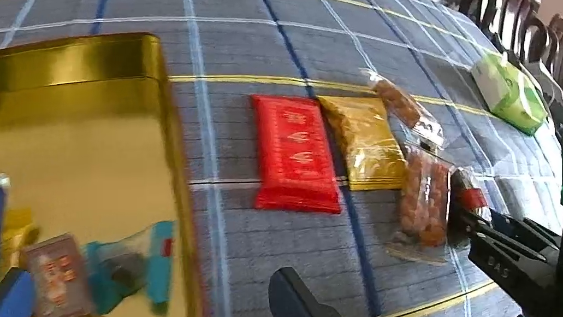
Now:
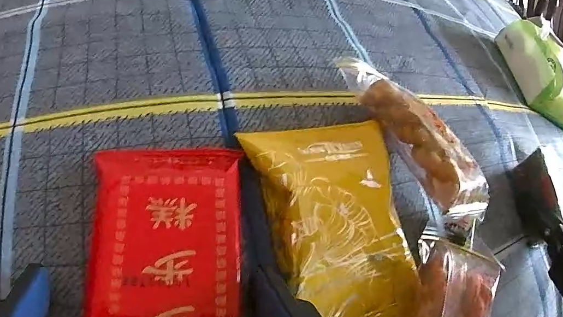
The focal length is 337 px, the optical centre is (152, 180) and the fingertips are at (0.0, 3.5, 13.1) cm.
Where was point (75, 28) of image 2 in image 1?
[218, 35]
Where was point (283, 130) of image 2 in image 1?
[336, 96]
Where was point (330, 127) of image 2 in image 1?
[357, 97]
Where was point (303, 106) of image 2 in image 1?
[344, 90]
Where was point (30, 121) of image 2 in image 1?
[209, 77]
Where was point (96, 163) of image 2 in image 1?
[252, 98]
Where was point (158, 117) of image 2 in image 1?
[276, 84]
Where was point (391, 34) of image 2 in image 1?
[393, 63]
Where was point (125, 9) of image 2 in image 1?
[245, 30]
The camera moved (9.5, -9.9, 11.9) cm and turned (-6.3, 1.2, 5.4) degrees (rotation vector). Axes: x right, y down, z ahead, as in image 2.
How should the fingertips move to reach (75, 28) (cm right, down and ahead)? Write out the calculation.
Same point in image 1: (218, 35)
Lens distortion: too large to triangulate
Depth by eye ≈ 19.1 cm
Right of the camera ≈ -4.8 cm
Down from the camera ≈ -9.5 cm
Offset = (right, down, depth) - fingertips = (-4.8, -9.5, 19.1) - (0.0, 3.5, 13.1) = (-4.8, -13.0, 6.0) cm
Would closing now pinch that exact spot? no
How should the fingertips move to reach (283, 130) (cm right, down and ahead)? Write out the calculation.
Same point in image 1: (336, 96)
Lens distortion: too large to triangulate
Depth by eye ≈ 14.0 cm
Right of the camera ≈ 5.8 cm
Down from the camera ≈ -2.2 cm
Offset = (right, down, depth) - fingertips = (5.8, -2.2, 14.0) - (0.0, 3.5, 13.1) = (5.8, -5.7, 0.9) cm
Would closing now pinch that exact spot? no
